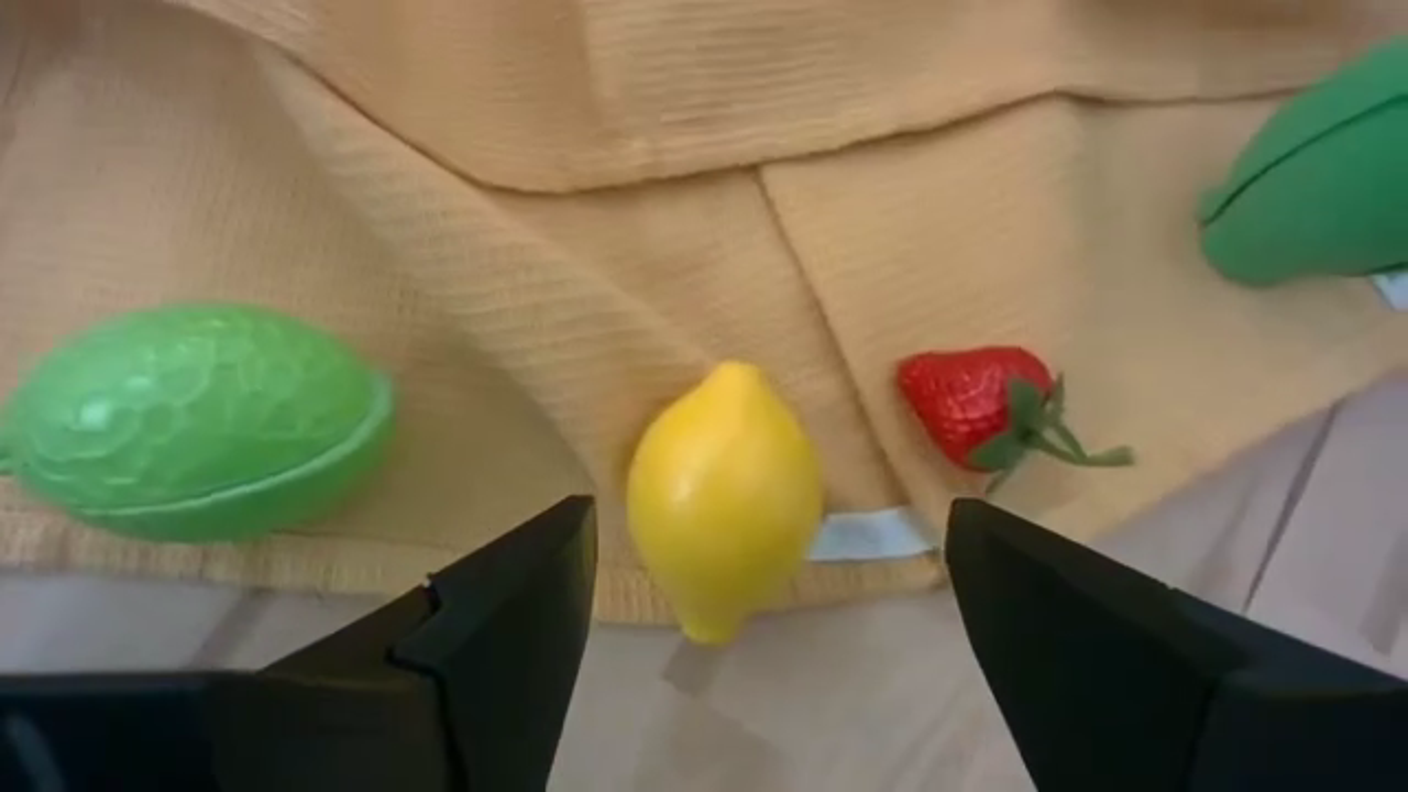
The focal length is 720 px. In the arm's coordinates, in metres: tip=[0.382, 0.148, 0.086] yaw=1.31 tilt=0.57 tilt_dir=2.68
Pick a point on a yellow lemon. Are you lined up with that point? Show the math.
Yellow lemon: at (727, 496)
Spot straight below the gripper: (735, 536)
Offset right in the image: about -0.002 m
Offset up in the image: about 0.008 m
Image right, in the arm's axes = (cos(yaw), sin(yaw)) = (cos(1.31), sin(1.31)) = (0.258, 0.966)
Image up, in the arm's axes = (-sin(yaw), cos(yaw)) = (-0.966, 0.258)
Move = offset right * image right + offset up * image up = -0.002 * (0.258, 0.966) + 0.008 * (-0.966, 0.258) = (-0.008, 0.000) m
Goal = tip + move = (0.382, 0.148) + (-0.008, 0.000) = (0.374, 0.148) m
Length of the move = sqrt((-0.008)^2 + 0.000^2) = 0.008 m
Lined up (within 0.02 m)? 0.008 < 0.02, so yes
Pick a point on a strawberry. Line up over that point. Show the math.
Strawberry: at (984, 394)
Spot straight below the gripper: (735, 536)
Offset right in the image: about 0.060 m
Offset up in the image: about 0.032 m
Image right, in the arm's axes = (cos(yaw), sin(yaw)) = (cos(1.31), sin(1.31)) = (0.258, 0.966)
Image up, in the arm's axes = (-sin(yaw), cos(yaw)) = (-0.966, 0.258)
Move = offset right * image right + offset up * image up = 0.060 * (0.258, 0.966) + 0.032 * (-0.966, 0.258) = (-0.015, 0.066) m
Goal = tip + move = (0.382, 0.148) + (-0.015, 0.066) = (0.367, 0.214) m
Length of the move = sqrt((-0.015)^2 + 0.066^2) = 0.068 m
Lined up already (within 0.02 m)? 0.068 >= 0.02, so no
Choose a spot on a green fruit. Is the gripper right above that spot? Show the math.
Green fruit: at (199, 421)
Spot straight below the gripper: (735, 536)
Offset right in the image: about -0.101 m
Offset up in the image: about 0.019 m
Image right, in the arm's axes = (cos(yaw), sin(yaw)) = (cos(1.31), sin(1.31)) = (0.258, 0.966)
Image up, in the arm's axes = (-sin(yaw), cos(yaw)) = (-0.966, 0.258)
Move = offset right * image right + offset up * image up = -0.101 * (0.258, 0.966) + 0.019 * (-0.966, 0.258) = (-0.044, -0.093) m
Goal = tip + move = (0.382, 0.148) + (-0.044, -0.093) = (0.338, 0.055) m
Length of the move = sqrt((-0.044)^2 + (-0.093)^2) = 0.103 m
Lined up (within 0.02 m)? 0.103 >= 0.02, so no
